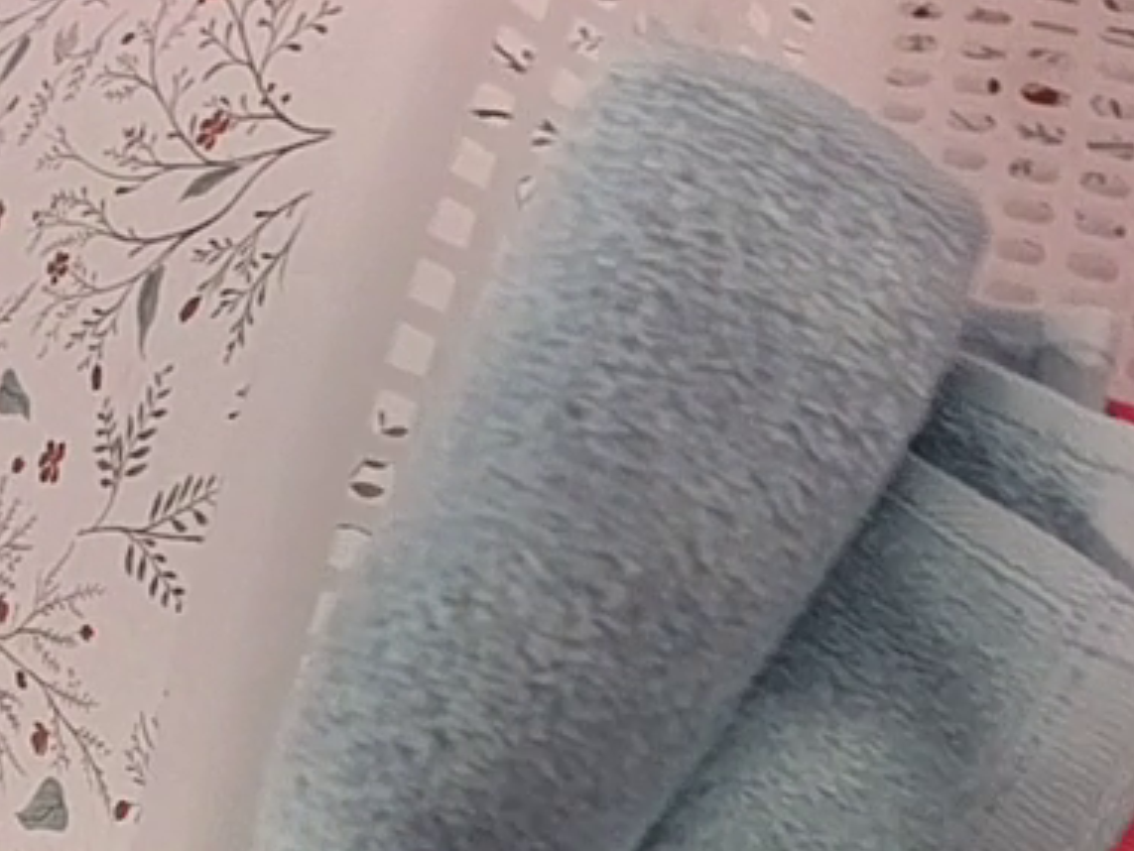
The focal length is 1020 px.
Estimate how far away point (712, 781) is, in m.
0.11
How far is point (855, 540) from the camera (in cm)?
11.1
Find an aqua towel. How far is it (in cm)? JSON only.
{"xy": [718, 334], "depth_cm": 10.6}
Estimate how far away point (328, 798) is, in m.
0.10
